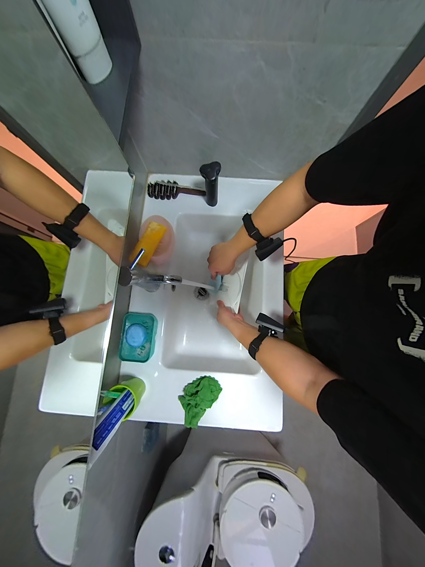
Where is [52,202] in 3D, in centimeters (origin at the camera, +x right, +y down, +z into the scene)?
(-35.4, -17.9, 40.7)

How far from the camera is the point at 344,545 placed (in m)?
1.064

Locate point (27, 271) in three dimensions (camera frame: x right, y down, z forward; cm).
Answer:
(-50.5, -3.3, 50.3)

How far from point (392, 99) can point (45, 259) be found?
1004 mm

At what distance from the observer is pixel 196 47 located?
13.30 inches

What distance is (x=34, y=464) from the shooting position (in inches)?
48.62

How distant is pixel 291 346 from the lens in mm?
399

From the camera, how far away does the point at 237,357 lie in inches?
26.16

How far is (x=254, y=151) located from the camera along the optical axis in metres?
0.540

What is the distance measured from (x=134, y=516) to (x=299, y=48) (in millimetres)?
1565

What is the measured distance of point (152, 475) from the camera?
913mm

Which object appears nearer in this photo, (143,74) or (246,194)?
(143,74)

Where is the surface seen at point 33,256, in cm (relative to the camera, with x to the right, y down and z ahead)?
(-54.2, -8.3, 55.9)

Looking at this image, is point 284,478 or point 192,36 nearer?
point 192,36

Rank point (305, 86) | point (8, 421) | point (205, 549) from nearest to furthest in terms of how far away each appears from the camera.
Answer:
point (305, 86), point (205, 549), point (8, 421)

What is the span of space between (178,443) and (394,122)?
1455mm

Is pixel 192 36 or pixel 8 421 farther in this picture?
pixel 8 421

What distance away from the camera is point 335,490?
3.702 feet

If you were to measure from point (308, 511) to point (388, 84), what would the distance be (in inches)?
55.52

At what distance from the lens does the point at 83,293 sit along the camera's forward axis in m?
0.612

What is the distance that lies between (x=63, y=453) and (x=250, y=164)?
1.426 meters

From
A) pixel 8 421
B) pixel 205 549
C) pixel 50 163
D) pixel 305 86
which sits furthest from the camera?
pixel 8 421

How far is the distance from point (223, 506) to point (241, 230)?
42.41 inches
